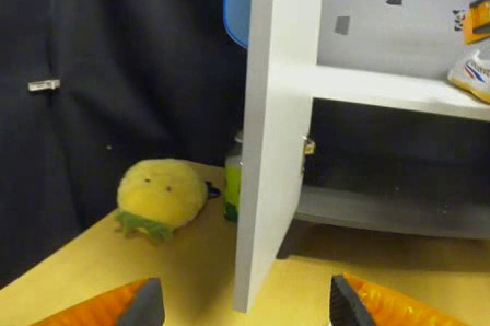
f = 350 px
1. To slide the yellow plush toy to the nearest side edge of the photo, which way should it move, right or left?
left
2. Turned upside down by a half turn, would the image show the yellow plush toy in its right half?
yes
